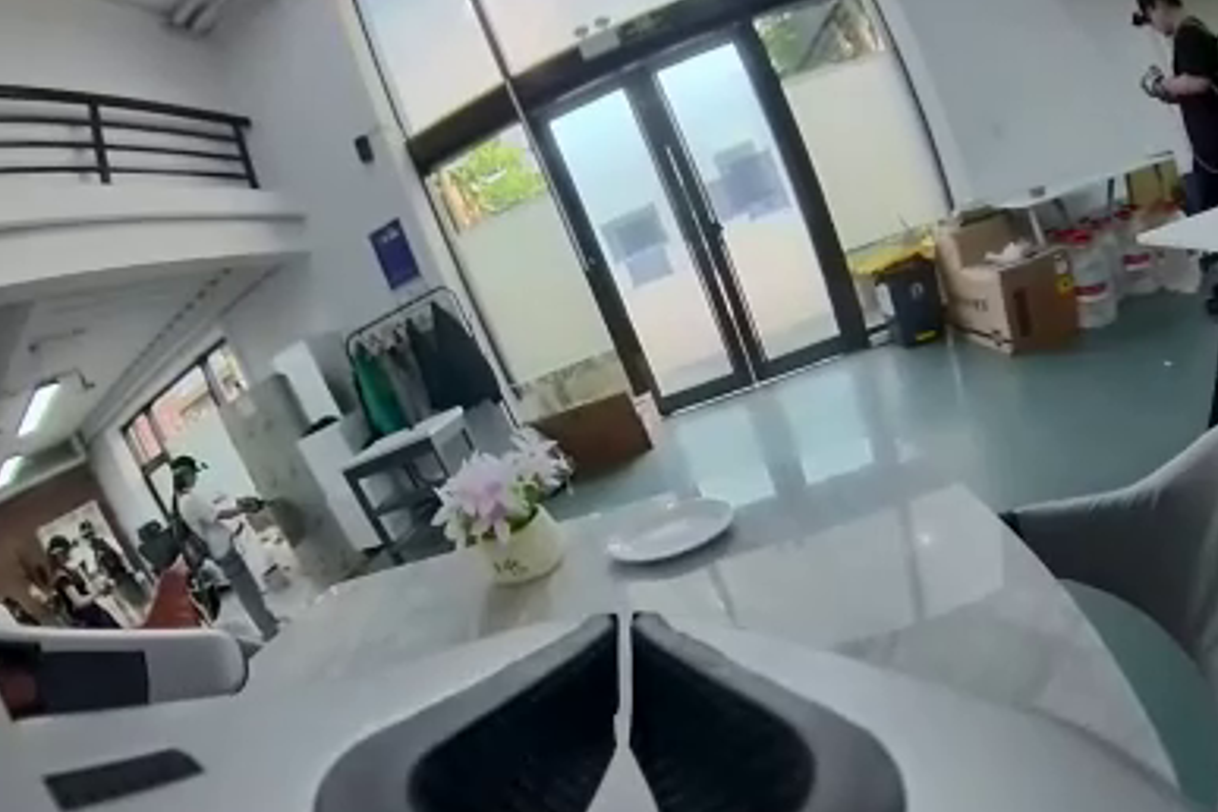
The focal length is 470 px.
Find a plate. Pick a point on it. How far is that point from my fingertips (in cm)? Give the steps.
Where the fingertips would meet: at (601, 605), depth: about 10.7 cm
Plate: at (668, 533), depth: about 62.7 cm
Forward = object depth - fingertip depth = 62.7 - 10.7 = 52.0 cm
Right of the fingertips: about 5.8 cm
Down from the fingertips: about 15.2 cm
Distance = sqrt(forward^2 + right^2 + down^2) = sqrt(52.0^2 + 5.8^2 + 15.2^2) = 54.5 cm
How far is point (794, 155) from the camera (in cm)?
287.5
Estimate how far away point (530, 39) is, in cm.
288.4
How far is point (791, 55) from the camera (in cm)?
275.9
